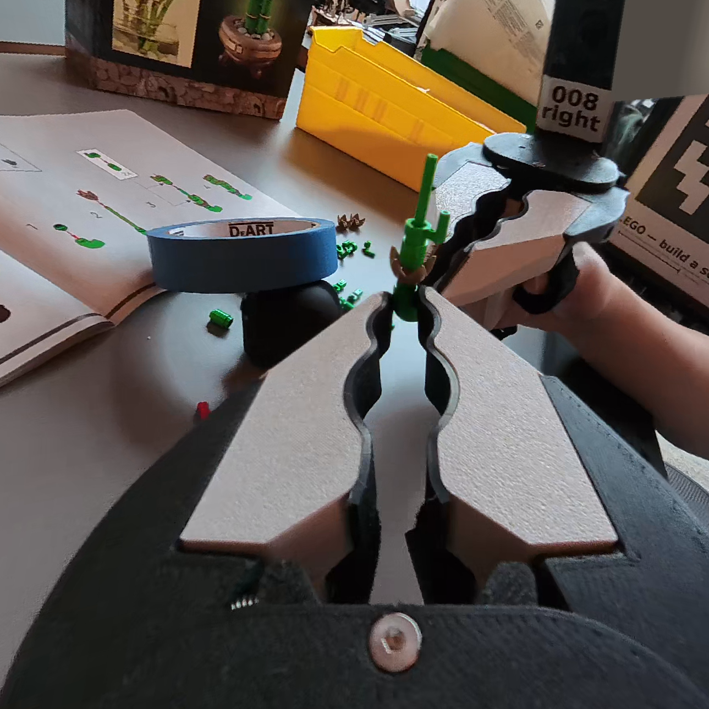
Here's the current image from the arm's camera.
How much is the distance from the surface at (94, 342) to the surface at (320, 662)? Use mm. Digits only.
207
Work out how far the surface at (368, 71) is from the camera's viewpoint. Use mm. Digits only.
459
depth of the surface at (419, 387)
Use mm. Digits only.
282
distance from camera to the surface at (94, 342)? Use mm. Digits only.
219
Compared to the surface at (320, 662), how much farther from the lens is the surface at (147, 102)? Use mm. Digits only.
364
